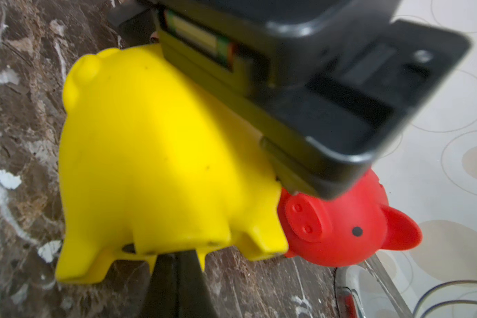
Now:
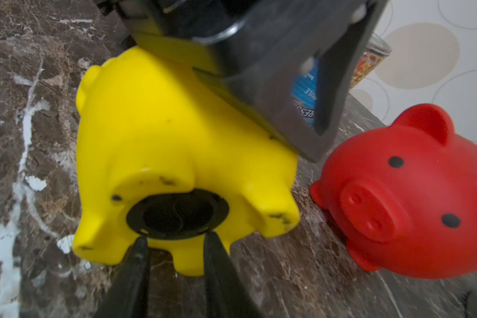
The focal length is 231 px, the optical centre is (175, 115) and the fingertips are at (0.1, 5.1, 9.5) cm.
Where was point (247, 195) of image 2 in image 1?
[252, 234]
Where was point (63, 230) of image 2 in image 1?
[44, 235]
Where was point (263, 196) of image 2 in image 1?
[267, 237]
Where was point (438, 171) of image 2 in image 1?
[357, 195]
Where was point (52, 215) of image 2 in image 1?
[30, 218]
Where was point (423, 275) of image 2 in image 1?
[325, 264]
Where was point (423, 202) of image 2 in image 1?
[343, 217]
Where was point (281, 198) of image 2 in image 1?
[280, 238]
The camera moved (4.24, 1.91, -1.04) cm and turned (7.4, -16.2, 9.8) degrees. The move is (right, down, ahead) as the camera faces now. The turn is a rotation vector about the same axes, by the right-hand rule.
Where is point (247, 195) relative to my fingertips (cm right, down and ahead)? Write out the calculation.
Match in image 1: (252, 234)
Lens distortion: small
Corrected for the turn = (252, 234) rotated by (-7.4, 16.2, -9.8) degrees = (375, 275)
Parallax in x = 375 - 247 = 128 px
Pixels from centre = 375 - 175 = 200 px
Depth = (focal length * move right - pixels from centre * move ahead) / parallax = (231 * 4.24 - 200 * (-1.04)) / 128 = (979.44 - (-208)) / 128 = 1187.44 / 128 = 9.3 cm
Right of the camera: about 2.9 cm
Down from the camera: about 3.0 cm
Offset = (right, down, depth) - fingertips = (2.9, 3.0, 9.3) - (0.1, 5.1, 9.5) = (2.8, -2.1, -0.2) cm
Would closing now pinch that exact spot? no
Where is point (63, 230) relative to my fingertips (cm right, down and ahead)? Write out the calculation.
Match in image 1: (44, 235)
Lens distortion: small
Corrected for the turn = (44, 235) rotated by (-7.4, 16.2, -9.8) degrees = (136, 276)
Parallax in x = 136 - 63 = 73 px
Pixels from centre = 136 - 175 = -39 px
Depth = (focal length * move right - pixels from centre * move ahead) / parallax = (231 * 4.24 - (-39) * (-1.04)) / 73 = (979.44 - 40.56) / 73 = 938.88 / 73 = 12.9 cm
Right of the camera: about -6.2 cm
Down from the camera: about 5.9 cm
Offset = (right, down, depth) - fingertips = (-6.2, 5.9, 12.9) - (0.1, 5.1, 9.5) = (-6.3, 0.8, 3.4) cm
Would closing now pinch that exact spot? no
